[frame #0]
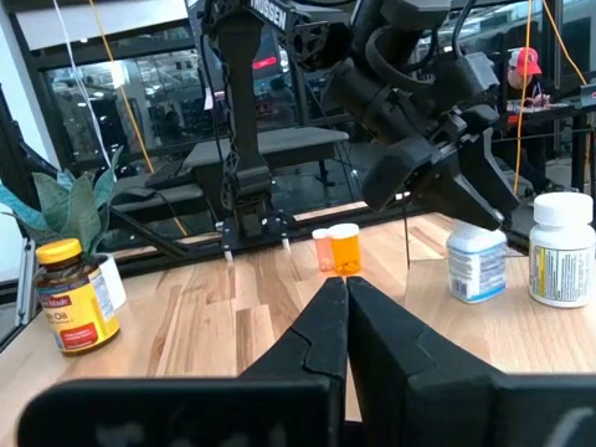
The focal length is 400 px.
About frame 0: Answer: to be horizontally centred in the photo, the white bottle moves left.
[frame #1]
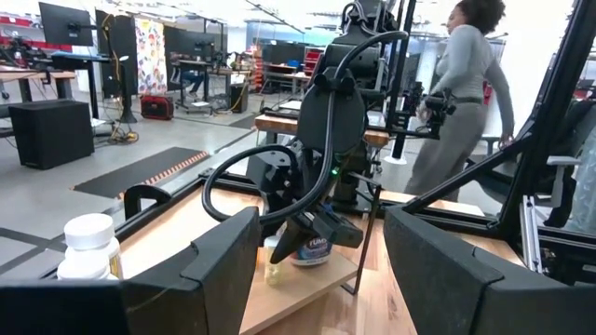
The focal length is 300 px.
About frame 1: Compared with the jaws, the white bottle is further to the left in the image.
